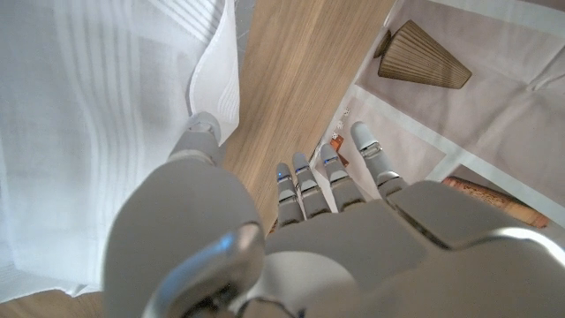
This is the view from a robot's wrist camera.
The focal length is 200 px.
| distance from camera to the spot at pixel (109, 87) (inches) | 5.3 |
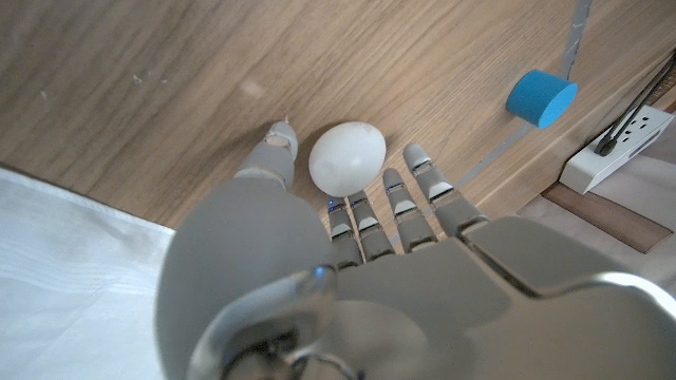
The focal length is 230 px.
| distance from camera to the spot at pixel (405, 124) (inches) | 7.7 |
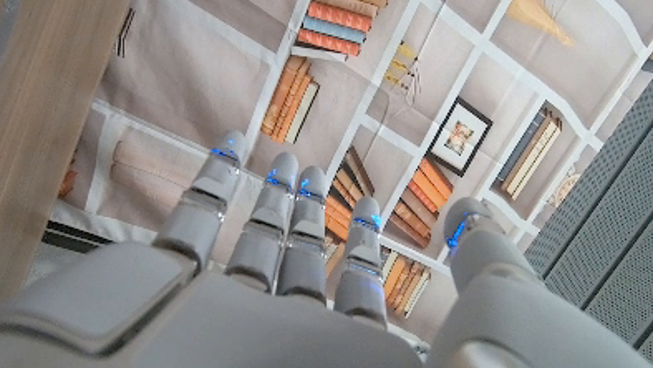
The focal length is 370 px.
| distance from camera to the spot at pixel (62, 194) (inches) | 23.3 |
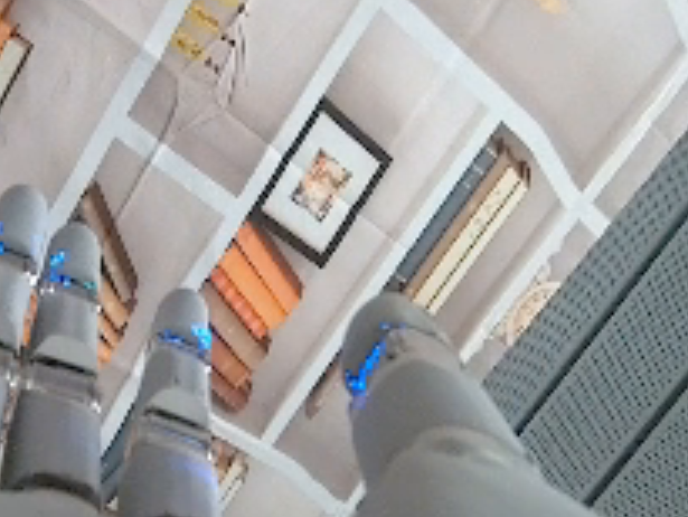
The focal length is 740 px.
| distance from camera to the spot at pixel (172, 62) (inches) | 23.4 |
